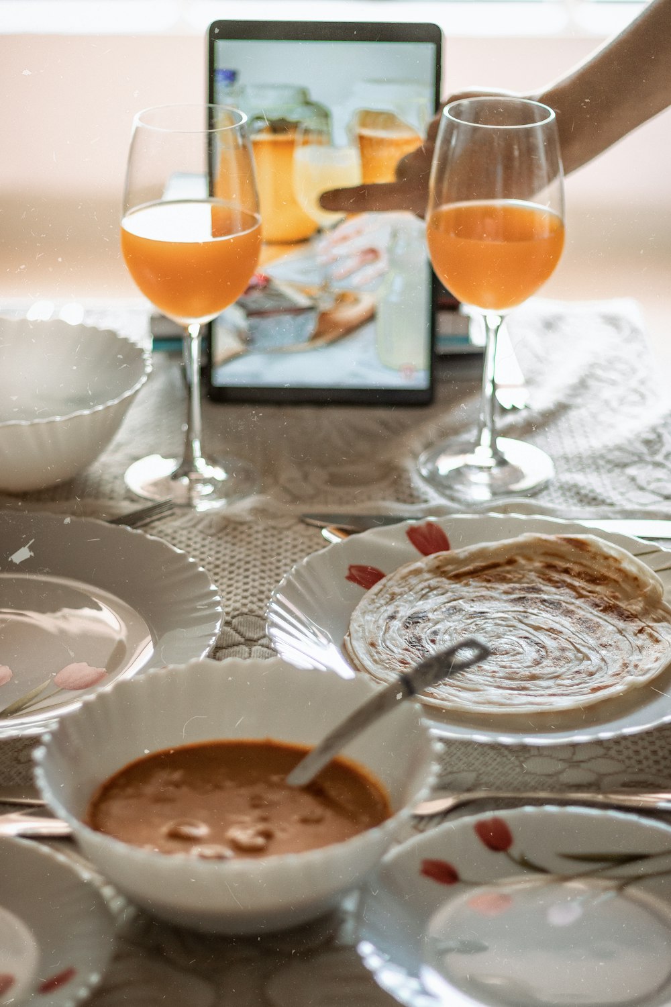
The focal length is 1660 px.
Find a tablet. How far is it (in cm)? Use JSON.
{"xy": [310, 254], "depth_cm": 105.6}
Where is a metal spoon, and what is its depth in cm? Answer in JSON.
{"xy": [387, 703], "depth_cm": 65.3}
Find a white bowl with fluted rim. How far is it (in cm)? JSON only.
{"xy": [225, 718], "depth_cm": 69.0}
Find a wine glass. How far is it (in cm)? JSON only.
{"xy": [494, 264], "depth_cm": 94.9}
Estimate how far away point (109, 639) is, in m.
0.801
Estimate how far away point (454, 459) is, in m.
0.989
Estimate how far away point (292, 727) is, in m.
0.683
